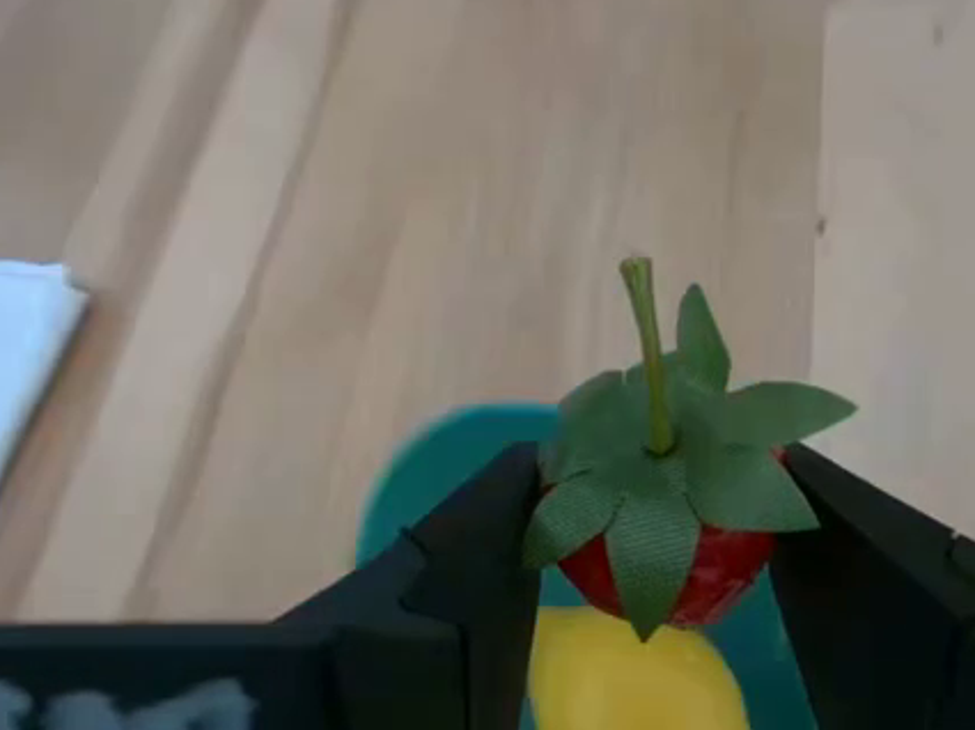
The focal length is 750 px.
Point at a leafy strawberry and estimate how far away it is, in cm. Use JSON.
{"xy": [671, 499], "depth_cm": 8.2}
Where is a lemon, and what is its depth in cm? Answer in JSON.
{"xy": [629, 694], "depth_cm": 15.5}
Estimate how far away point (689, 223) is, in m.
0.240
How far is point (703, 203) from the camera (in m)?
0.242
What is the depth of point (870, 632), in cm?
7.2
